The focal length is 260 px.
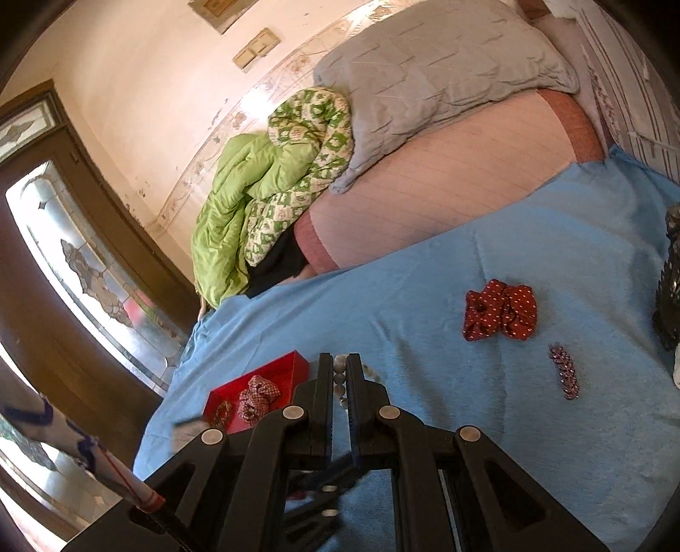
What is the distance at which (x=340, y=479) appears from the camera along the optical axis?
17.2 centimetres

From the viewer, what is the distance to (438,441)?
69 mm

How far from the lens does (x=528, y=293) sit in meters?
0.23

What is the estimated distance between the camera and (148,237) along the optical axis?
43.74 inches

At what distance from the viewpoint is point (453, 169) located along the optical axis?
0.44 m

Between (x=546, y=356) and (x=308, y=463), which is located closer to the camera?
(x=308, y=463)

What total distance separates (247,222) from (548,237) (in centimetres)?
77.4

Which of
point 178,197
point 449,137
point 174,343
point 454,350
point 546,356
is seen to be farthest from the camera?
point 174,343

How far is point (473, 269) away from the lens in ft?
1.16

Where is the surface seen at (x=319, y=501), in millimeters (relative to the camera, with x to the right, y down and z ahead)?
(-11, 154, 148)

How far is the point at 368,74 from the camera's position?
1.378ft

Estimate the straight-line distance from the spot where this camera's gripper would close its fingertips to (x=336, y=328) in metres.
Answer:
0.33

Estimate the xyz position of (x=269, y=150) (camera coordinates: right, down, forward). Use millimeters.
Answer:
(-181, -393, 624)

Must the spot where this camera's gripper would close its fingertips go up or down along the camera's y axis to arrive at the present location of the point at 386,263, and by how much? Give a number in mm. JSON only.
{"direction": "up", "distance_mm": 97}

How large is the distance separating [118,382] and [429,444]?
1.30 m

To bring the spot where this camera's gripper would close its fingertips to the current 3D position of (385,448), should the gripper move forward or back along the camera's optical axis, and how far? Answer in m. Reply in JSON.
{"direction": "back", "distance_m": 0.061}

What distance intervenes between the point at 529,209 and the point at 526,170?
3.93 inches

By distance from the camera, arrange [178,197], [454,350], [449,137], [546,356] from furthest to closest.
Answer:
1. [178,197]
2. [449,137]
3. [454,350]
4. [546,356]

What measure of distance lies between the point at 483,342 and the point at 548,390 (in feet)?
0.33

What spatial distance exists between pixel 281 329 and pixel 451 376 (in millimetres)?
411

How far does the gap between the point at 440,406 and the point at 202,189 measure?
1153 mm

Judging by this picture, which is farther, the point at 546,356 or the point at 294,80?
the point at 294,80

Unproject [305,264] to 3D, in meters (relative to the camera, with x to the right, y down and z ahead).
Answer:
(-0.089, -0.086, 0.773)

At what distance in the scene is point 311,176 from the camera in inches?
22.70

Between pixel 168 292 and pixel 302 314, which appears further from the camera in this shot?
pixel 168 292

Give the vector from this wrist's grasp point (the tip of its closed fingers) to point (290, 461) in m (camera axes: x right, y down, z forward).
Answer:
(-0.015, 0.014, -0.063)

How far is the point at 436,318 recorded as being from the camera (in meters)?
0.33
